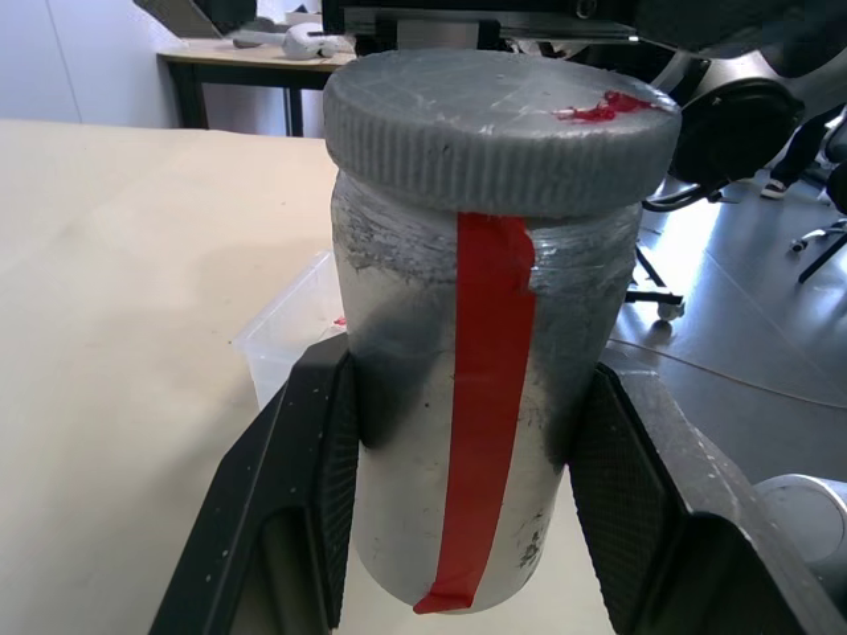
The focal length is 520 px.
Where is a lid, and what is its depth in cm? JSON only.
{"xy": [463, 131], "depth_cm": 5.7}
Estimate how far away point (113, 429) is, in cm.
23.1
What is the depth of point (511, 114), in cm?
6.0
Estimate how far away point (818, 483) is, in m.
0.34
